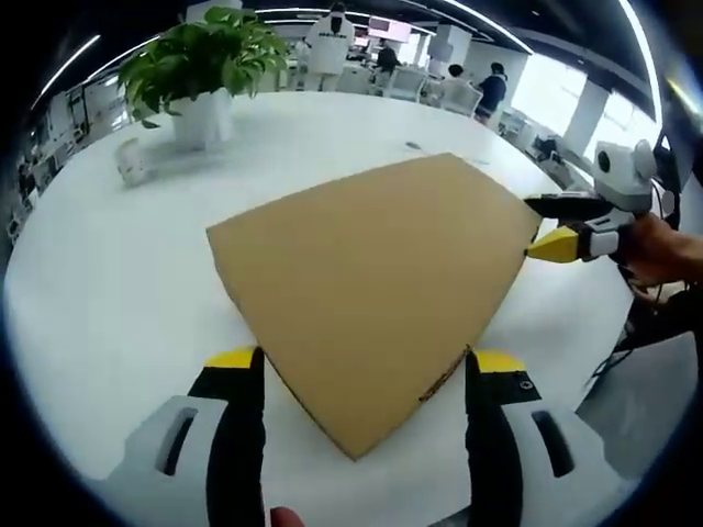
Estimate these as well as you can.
### What distance separates the closed brown cardboard shoe box seen at (368,280) from the camera? In millimetres, please.
124 mm

### What distance separates the spot at (491,217) from the camera? In millimetres, please.
186 mm

### What distance separates the spot at (238,259) from the camera? In millimetres, please.
119 mm

### What distance separates the spot at (237,371) from the camera? In millimetres, please.
82 mm

### What distance separates the spot at (542,273) from the camera? In millimetres, please.
294 mm

### What distance separates the spot at (446,270) from the camera? In millimetres, please.
138 mm

